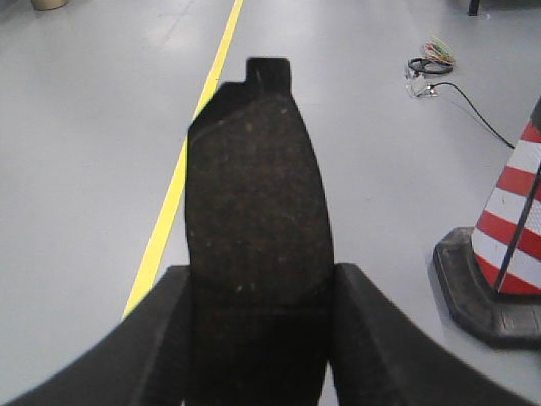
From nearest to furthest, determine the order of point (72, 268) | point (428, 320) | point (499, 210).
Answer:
point (499, 210) → point (428, 320) → point (72, 268)

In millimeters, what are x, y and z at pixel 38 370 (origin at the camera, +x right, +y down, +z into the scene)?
(-580, 418, 1273)

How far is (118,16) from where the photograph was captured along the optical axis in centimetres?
320.0

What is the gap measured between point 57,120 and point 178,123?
570 millimetres

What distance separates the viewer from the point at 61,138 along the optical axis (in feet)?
6.905

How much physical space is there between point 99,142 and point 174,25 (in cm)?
126.3

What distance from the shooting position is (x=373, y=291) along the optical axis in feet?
0.368

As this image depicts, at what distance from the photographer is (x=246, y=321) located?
0.121 meters

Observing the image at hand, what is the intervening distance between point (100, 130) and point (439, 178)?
1.390 m

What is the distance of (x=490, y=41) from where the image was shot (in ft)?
8.323

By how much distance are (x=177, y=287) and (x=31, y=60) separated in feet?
10.050

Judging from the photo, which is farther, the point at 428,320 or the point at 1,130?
the point at 1,130

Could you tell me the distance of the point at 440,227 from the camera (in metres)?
1.573

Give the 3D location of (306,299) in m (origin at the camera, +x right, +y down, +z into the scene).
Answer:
(0.009, 0.023, 0.121)

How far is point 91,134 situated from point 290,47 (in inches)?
45.92

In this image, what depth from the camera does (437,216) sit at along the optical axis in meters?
1.608

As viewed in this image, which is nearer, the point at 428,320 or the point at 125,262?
the point at 428,320

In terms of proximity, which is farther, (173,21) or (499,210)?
(173,21)

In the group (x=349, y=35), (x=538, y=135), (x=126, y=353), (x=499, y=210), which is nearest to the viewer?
(x=126, y=353)

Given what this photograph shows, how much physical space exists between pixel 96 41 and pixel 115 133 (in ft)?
3.620

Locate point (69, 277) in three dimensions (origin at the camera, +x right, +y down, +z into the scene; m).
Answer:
(-0.597, 0.220, 1.501)

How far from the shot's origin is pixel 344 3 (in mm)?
3079

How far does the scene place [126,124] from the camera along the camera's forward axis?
2.151 metres
